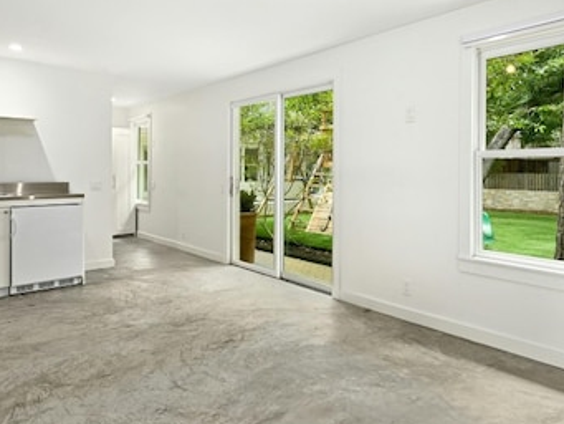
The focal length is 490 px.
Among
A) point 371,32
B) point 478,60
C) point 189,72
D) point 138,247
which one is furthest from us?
point 138,247

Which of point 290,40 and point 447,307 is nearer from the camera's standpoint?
point 447,307

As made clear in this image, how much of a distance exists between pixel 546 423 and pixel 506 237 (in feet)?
4.57

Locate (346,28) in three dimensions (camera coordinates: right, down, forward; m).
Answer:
(0.57, -1.60, 4.15)

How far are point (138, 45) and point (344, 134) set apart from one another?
2231mm

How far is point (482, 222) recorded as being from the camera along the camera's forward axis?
3.59m

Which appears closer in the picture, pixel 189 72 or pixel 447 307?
pixel 447 307

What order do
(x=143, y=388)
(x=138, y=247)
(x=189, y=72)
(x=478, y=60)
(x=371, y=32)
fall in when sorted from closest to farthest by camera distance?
(x=143, y=388) < (x=478, y=60) < (x=371, y=32) < (x=189, y=72) < (x=138, y=247)

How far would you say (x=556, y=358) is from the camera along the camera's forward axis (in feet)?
10.1

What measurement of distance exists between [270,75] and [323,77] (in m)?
0.98

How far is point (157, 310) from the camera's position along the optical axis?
4534mm

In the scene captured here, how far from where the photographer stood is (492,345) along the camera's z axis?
3.46 meters

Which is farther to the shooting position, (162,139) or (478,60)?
(162,139)

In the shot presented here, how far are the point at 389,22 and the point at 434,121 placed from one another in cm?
92

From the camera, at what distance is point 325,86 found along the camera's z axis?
4943mm

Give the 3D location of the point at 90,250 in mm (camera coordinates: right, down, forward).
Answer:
(-2328, 455, 6355)

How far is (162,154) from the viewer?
8.14 meters

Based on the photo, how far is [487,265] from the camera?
347 cm

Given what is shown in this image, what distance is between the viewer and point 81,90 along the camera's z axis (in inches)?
241

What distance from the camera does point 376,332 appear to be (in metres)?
3.86

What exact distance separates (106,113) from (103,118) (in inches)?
3.0

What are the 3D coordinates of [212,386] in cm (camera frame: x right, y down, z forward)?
(-38, 99, 296)

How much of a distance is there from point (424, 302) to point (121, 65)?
4.27 meters
